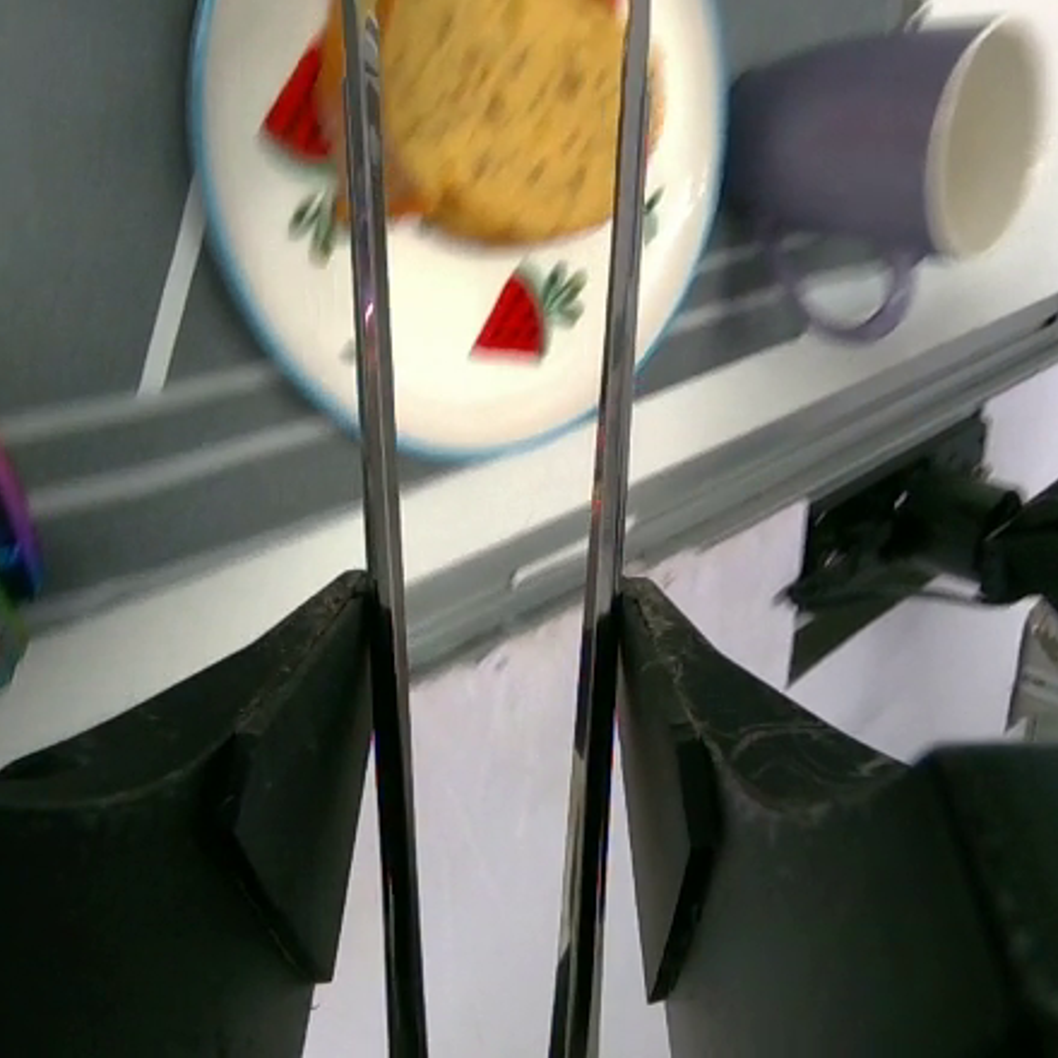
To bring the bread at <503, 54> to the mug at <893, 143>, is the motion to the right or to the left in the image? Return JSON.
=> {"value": "right"}
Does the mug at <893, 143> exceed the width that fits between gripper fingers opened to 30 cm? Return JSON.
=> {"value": false}
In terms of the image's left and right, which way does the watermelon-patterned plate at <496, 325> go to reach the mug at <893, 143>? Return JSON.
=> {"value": "right"}
